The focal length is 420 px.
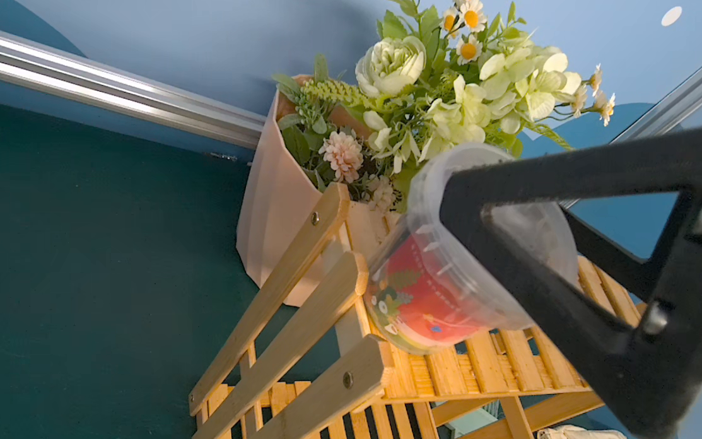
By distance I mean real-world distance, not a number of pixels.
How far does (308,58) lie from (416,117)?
25.2cm

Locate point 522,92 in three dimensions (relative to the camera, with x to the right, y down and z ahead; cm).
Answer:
(12.5, -8.4, 32.7)

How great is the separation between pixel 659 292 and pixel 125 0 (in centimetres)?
48.6

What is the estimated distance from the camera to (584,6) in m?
0.56

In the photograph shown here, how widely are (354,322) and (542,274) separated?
85 millimetres

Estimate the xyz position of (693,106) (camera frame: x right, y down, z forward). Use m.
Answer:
(0.529, -0.157, 0.693)

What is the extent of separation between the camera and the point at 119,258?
1.366 ft

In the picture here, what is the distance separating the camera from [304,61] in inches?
20.54

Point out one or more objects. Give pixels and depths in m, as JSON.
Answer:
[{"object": "red label", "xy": [429, 296], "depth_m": 0.158}]

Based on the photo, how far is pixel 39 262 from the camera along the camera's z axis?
1.236ft

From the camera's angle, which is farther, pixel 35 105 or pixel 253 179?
pixel 35 105

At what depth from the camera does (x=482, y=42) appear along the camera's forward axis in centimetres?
33.9

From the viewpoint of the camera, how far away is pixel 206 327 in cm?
42.4

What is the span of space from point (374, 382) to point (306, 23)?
0.42m

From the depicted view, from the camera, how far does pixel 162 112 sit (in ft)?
1.61

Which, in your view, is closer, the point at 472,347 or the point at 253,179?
the point at 472,347

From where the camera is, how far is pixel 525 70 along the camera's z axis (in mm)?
323

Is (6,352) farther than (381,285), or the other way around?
(6,352)
